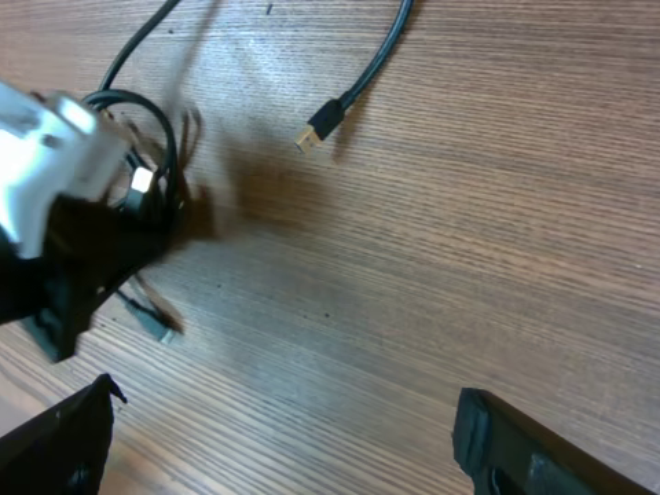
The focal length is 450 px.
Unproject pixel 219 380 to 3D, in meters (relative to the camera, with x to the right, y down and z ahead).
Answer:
(-0.082, 0.098, 0.323)

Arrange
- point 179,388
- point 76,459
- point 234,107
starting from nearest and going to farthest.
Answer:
point 76,459, point 234,107, point 179,388

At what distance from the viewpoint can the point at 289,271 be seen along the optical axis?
0.934ft

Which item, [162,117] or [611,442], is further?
[162,117]

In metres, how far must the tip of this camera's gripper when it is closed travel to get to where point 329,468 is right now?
0.235

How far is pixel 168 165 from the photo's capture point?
0.300 meters

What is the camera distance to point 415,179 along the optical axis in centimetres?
24.5

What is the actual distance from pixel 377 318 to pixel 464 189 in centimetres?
8.8

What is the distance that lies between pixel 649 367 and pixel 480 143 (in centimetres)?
13.1

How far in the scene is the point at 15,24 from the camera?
0.342 metres

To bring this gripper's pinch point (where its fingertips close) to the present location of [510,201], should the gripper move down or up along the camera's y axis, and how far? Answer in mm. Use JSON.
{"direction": "up", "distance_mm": 58}

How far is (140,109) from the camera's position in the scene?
1.008 ft

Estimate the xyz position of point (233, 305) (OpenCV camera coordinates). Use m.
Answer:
(-0.068, 0.041, 0.306)

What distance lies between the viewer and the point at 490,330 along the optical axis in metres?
0.245

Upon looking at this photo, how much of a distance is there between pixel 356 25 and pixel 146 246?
18.5cm

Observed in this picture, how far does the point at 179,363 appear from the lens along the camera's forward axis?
0.336 meters

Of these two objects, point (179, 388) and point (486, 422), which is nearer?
point (486, 422)

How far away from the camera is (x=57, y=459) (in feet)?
0.227

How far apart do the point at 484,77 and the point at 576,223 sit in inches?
3.26

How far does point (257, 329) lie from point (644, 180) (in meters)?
0.226

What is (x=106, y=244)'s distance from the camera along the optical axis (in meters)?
0.231

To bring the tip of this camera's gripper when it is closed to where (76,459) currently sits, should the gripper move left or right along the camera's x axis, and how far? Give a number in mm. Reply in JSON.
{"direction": "left", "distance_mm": 37}

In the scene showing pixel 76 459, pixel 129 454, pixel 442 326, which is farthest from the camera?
pixel 129 454

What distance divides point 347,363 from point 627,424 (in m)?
0.144

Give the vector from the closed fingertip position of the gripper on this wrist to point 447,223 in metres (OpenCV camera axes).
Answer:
(0.071, -0.047, 0.149)

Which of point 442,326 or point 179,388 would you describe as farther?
point 179,388

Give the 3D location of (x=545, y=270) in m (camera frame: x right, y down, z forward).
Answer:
(0.106, 0.011, 0.230)
